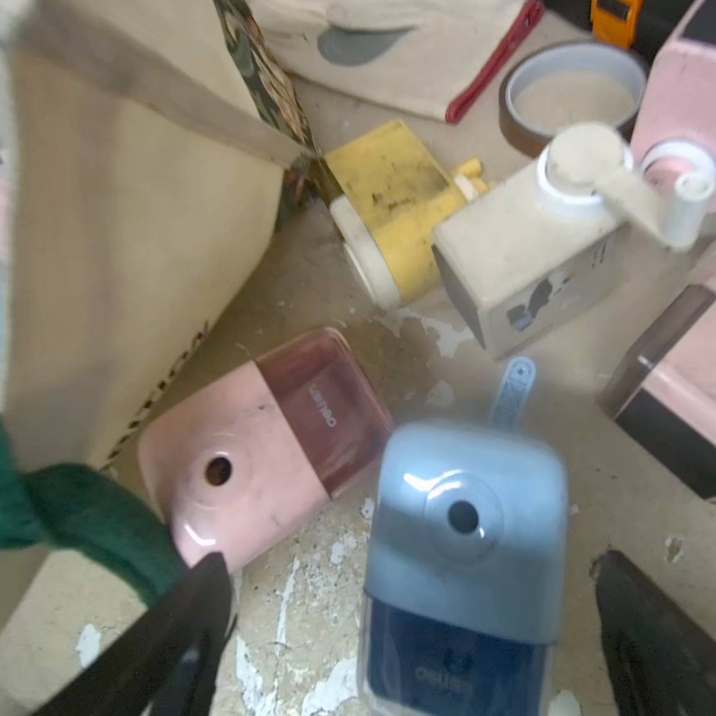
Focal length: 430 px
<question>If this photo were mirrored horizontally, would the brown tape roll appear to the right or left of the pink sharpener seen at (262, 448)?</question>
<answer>Left</answer>
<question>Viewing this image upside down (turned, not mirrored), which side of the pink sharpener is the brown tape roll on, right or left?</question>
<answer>Left</answer>
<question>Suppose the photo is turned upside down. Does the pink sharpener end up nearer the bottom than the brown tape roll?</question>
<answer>No</answer>
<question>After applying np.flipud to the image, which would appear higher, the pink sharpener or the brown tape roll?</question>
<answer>The pink sharpener</answer>
